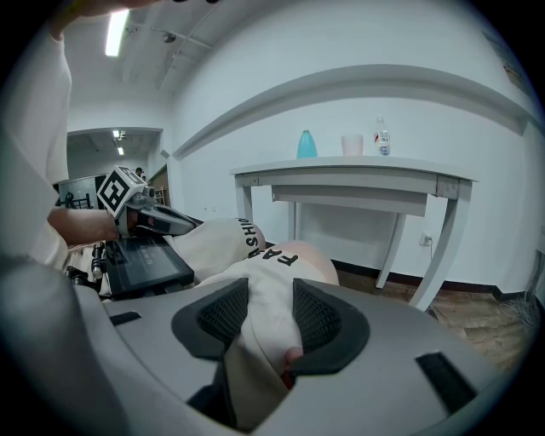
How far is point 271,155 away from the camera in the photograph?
112.8 centimetres

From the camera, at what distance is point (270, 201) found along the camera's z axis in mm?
1235

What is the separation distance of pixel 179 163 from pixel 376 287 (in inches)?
152.04

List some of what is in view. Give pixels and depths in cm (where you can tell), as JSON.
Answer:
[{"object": "long white box", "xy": [349, 199], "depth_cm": 35.8}, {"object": "long lamp", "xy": [116, 33]}, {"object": "white table", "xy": [349, 168], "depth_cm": 29.7}]

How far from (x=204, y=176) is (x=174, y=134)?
161.0 cm

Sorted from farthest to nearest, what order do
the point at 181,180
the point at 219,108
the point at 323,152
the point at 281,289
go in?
the point at 181,180, the point at 219,108, the point at 323,152, the point at 281,289

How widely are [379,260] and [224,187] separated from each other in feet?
5.936

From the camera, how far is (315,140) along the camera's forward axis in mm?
871

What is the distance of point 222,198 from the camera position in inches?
67.46

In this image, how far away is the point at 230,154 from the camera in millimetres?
1447

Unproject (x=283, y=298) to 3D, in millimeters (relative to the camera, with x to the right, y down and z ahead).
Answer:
(12, 74, 104)

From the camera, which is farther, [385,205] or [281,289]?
[385,205]

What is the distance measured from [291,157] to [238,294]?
3.589 feet

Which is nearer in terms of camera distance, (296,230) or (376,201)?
(376,201)

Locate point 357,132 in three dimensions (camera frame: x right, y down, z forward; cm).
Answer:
(58.5, -56.5, 68.5)

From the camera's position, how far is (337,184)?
32.8 centimetres

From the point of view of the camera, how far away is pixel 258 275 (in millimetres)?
116

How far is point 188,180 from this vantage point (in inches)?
91.58
